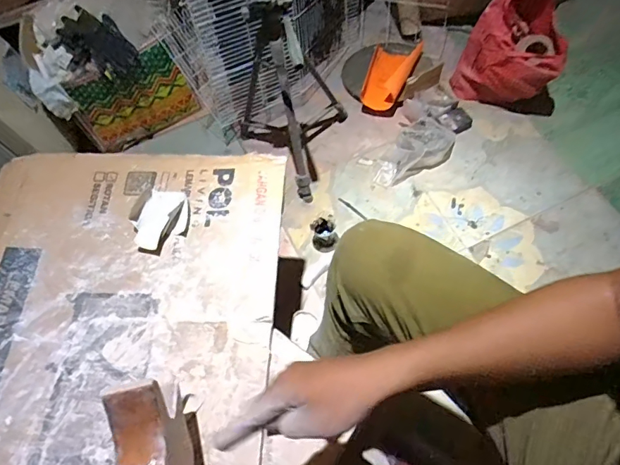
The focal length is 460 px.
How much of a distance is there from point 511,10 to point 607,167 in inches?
20.20

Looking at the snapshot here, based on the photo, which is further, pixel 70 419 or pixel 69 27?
pixel 69 27

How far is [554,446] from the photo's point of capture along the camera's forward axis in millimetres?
454

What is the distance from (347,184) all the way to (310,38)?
46.3 centimetres

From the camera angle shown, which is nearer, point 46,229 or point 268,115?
point 46,229

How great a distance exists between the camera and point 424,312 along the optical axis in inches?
19.56

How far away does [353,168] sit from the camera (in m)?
1.305

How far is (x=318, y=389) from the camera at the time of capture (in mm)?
385

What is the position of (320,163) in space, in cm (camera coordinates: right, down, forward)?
(3.0, -19.8, 130.6)

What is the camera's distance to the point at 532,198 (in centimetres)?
120.9

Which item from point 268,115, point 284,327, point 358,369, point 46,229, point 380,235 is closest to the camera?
point 358,369

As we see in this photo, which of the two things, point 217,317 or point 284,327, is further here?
point 284,327

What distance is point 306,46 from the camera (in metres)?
1.372

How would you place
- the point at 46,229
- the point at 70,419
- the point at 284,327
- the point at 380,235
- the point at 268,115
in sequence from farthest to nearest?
the point at 268,115 > the point at 284,327 > the point at 46,229 > the point at 70,419 > the point at 380,235

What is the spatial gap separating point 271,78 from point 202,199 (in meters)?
0.533

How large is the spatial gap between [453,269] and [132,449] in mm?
373

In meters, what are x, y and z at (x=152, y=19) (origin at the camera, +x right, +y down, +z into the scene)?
(-0.412, -0.558, 1.217)

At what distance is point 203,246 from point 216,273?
0.189 feet

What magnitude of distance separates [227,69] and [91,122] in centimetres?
40.2

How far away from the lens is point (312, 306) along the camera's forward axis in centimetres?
116.2

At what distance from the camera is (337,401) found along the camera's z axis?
0.379 metres

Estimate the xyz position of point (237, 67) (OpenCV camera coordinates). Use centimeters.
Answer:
(-19.0, -43.2, 120.6)

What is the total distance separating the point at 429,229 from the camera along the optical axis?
1208 mm
